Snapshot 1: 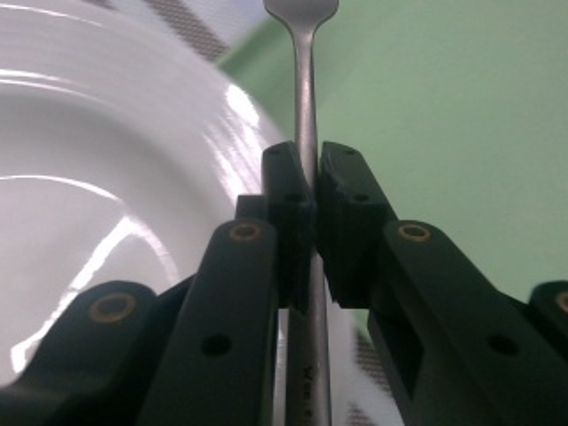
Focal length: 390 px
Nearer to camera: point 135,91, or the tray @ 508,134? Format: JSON {"value": "point 135,91"}
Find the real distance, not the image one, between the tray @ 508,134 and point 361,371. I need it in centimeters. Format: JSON {"value_cm": 12.7}
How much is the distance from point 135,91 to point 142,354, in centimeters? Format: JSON {"value_cm": 9.6}
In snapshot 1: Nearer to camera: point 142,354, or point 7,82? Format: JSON {"value": "point 142,354"}
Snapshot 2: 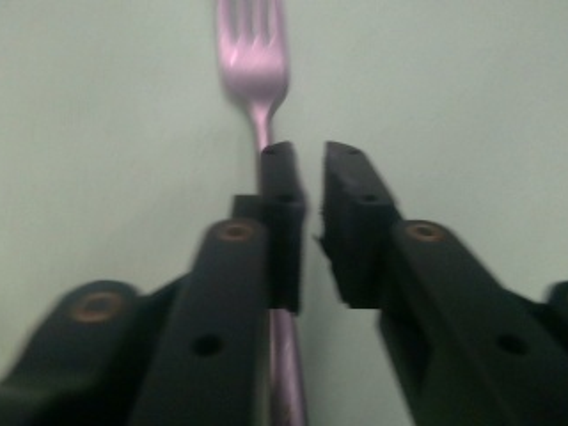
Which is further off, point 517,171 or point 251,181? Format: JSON {"value": "point 517,171"}
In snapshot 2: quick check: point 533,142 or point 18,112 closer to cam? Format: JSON {"value": "point 18,112"}
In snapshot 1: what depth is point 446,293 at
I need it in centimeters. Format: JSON {"value_cm": 6.3}
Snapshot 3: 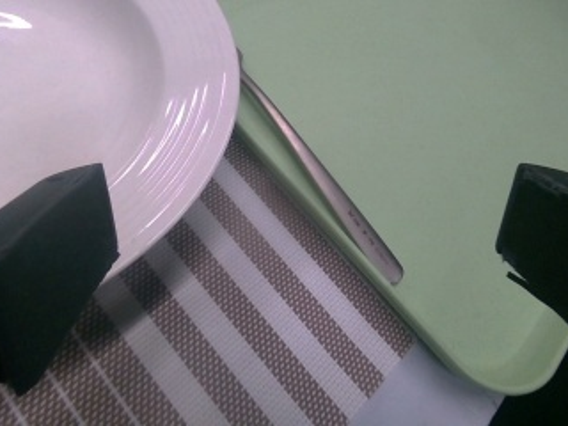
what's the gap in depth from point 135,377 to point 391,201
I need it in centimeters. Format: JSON {"value_cm": 5.9}
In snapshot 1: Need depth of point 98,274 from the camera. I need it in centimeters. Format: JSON {"value_cm": 13.7}
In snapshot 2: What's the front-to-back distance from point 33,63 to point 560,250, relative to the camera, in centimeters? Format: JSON {"value_cm": 2.6}
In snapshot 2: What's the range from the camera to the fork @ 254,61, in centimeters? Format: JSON {"value_cm": 13.9}
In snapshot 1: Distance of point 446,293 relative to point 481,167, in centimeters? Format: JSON {"value_cm": 13.2}
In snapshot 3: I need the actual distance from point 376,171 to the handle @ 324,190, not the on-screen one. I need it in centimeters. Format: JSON {"value_cm": 3.5}
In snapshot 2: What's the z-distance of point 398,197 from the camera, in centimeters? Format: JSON {"value_cm": 14.4}
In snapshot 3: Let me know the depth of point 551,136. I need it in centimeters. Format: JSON {"value_cm": 25.0}
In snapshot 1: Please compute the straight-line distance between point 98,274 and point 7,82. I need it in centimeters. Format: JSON {"value_cm": 6.9}
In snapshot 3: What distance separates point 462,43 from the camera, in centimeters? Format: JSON {"value_cm": 26.4}
